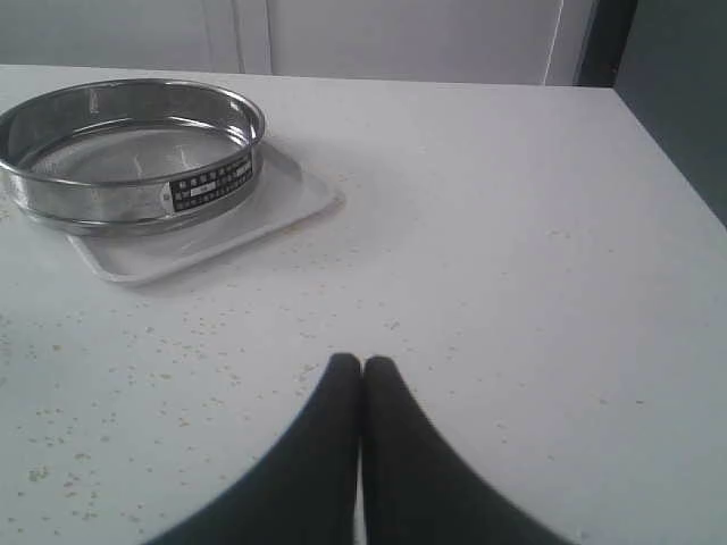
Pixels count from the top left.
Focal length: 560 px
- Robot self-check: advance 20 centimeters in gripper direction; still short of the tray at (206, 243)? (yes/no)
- yes
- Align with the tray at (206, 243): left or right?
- Left, no doubt.
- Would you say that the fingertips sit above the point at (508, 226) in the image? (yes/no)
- No.
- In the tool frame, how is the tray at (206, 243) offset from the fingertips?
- It's 11.3 centimeters left, 7.3 centimeters down and 29.6 centimeters forward in the gripper's frame.
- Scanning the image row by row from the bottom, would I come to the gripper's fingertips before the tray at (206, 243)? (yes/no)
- Yes.
